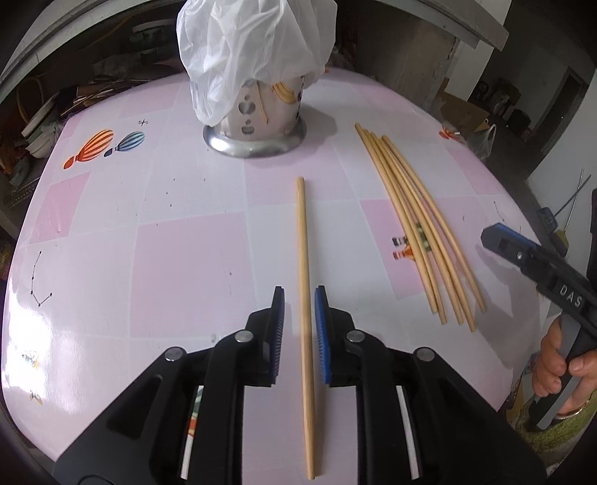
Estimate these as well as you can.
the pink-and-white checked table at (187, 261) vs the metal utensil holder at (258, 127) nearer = pink-and-white checked table
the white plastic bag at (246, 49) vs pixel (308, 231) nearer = white plastic bag at (246, 49)
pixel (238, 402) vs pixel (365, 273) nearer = pixel (238, 402)
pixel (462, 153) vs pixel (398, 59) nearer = pixel (462, 153)
